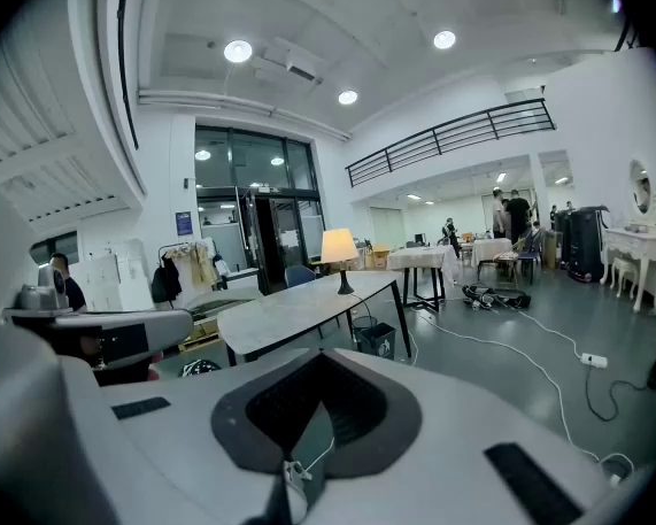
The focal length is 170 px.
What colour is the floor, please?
Grey-green

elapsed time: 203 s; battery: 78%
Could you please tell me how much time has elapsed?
203 seconds

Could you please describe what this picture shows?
It is a wide-angle view of a bright, high-ceilinged indoor space with tables, scattered cables on the floor, a balcony railing above and a few people in the background.

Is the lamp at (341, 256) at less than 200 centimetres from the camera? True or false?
true

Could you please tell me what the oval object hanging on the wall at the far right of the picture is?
It is a mirror with a pale frame.

